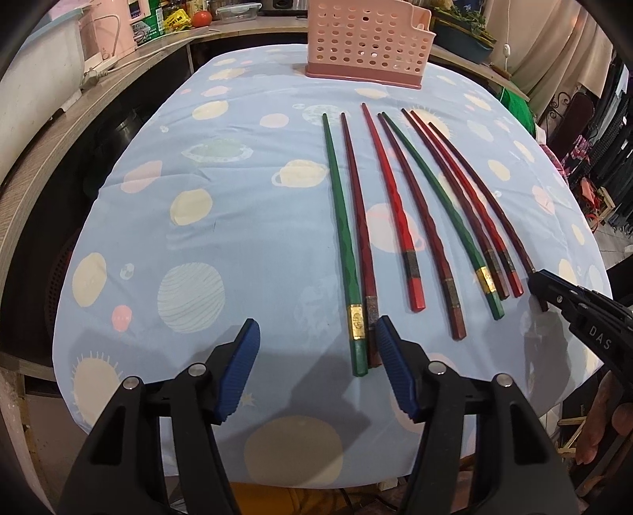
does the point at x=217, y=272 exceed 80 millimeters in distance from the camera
Yes.

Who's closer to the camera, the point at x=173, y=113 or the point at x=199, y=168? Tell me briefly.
Pretty sure it's the point at x=199, y=168.

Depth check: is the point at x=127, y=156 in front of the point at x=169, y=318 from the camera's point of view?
No.

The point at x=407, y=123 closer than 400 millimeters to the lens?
Yes.

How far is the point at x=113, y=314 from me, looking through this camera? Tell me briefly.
120 millimeters, roughly.

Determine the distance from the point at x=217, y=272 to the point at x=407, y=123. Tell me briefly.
Close to 247 millimeters.

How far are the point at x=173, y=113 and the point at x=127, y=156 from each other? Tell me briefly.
Estimated: 86 millimeters.

